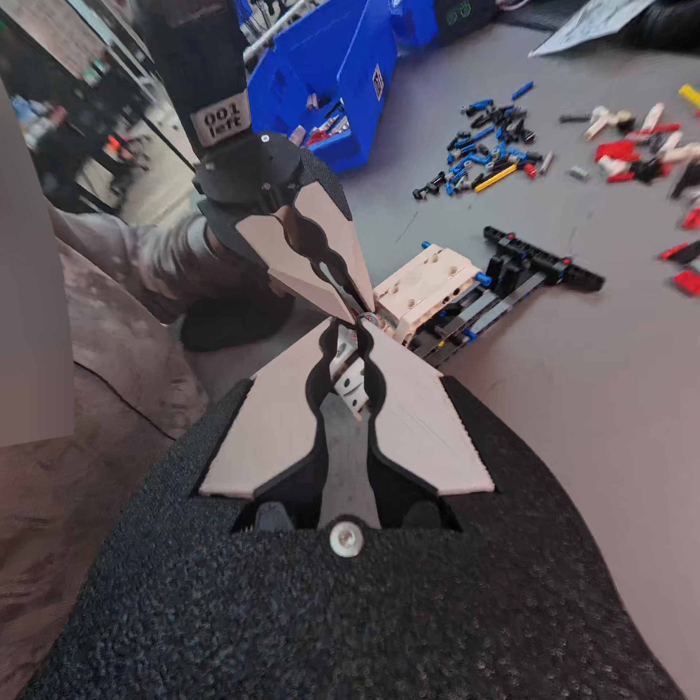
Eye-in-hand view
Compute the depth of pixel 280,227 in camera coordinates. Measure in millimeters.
191
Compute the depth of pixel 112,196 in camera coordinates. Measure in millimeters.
3940
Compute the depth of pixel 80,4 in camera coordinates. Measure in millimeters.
2687
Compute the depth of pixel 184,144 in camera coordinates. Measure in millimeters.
3359
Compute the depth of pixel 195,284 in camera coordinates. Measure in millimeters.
353
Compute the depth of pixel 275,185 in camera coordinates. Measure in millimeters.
197
